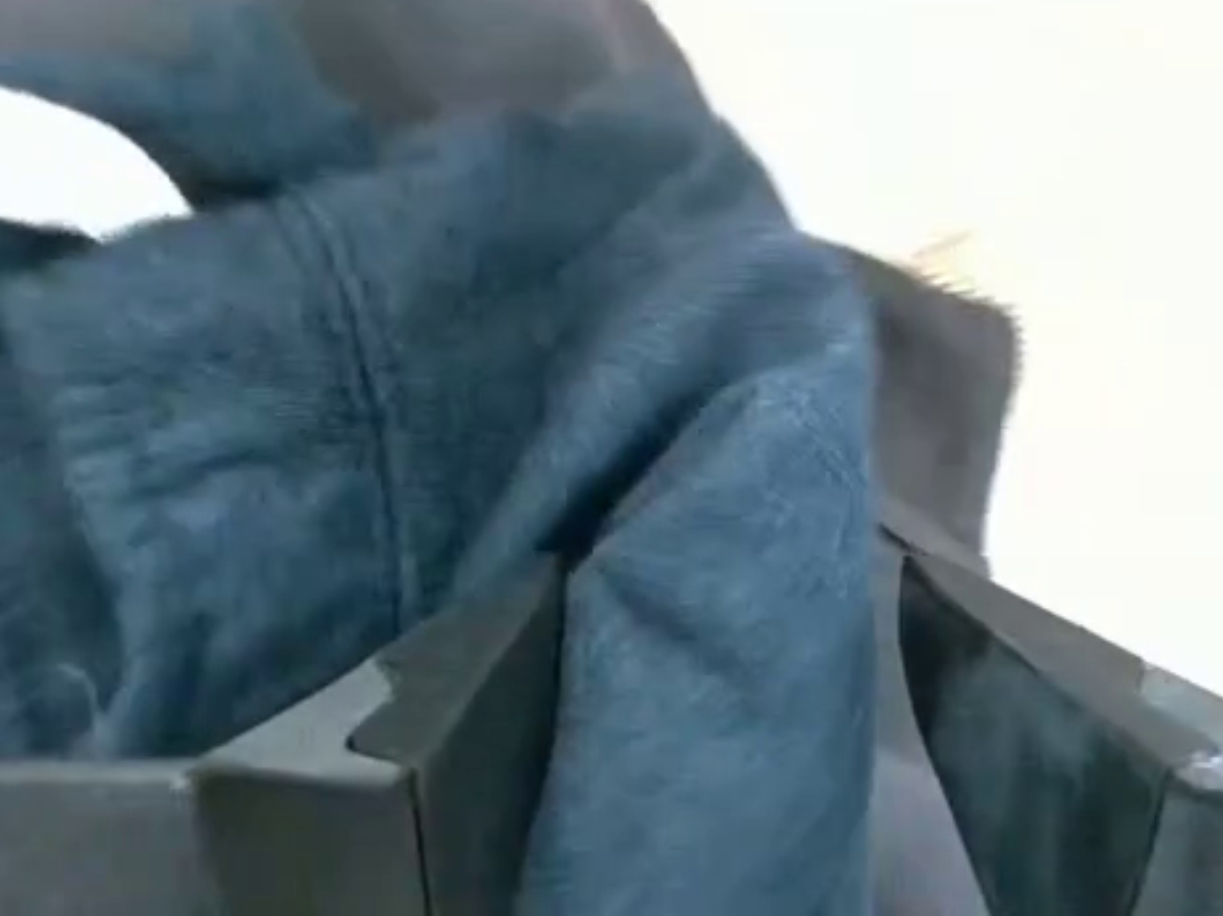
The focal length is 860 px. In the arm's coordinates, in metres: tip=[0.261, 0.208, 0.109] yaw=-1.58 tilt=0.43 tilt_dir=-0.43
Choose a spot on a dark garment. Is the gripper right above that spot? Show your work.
Dark garment: at (724, 655)
Spot straight below the gripper: (742, 597)
Offset right in the image ≈ -0.006 m
Offset up in the image ≈ -0.004 m
Image right, in the arm's axes = (cos(yaw), sin(yaw)) = (cos(-1.58), sin(-1.58)) = (-0.009, -1.000)
Image up, in the arm's axes = (-sin(yaw), cos(yaw)) = (1.000, -0.009)
Move = offset right × image right + offset up × image up = -0.006 × (-0.009, -1.000) + (-0.004) × (1.000, -0.009) = (-0.004, 0.006) m
Target = tip + move = (0.261, 0.208) + (-0.004, 0.006) = (0.257, 0.214) m
Distance to move = √((-0.004)² + 0.006²) = 0.007 m
Lined up (within 0.02 m)? 0.007 < 0.02, so yes
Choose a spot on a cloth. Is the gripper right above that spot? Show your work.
Cloth: at (342, 440)
Spot straight below the gripper: (742, 597)
Offset right in the image ≈ -0.048 m
Offset up in the image ≈ 0.020 m
Image right, in the arm's axes = (cos(yaw), sin(yaw)) = (cos(-1.58), sin(-1.58)) = (-0.009, -1.000)
Image up, in the arm's axes = (-sin(yaw), cos(yaw)) = (1.000, -0.009)
Move = offset right × image right + offset up × image up = -0.048 × (-0.009, -1.000) + 0.020 × (1.000, -0.009) = (0.020, 0.048) m
Target = tip + move = (0.261, 0.208) + (0.020, 0.048) = (0.281, 0.256) m
Distance to move = √(0.020² + 0.048²) = 0.052 m
Lined up (within 0.02 m)? 0.052 ≥ 0.02, so no
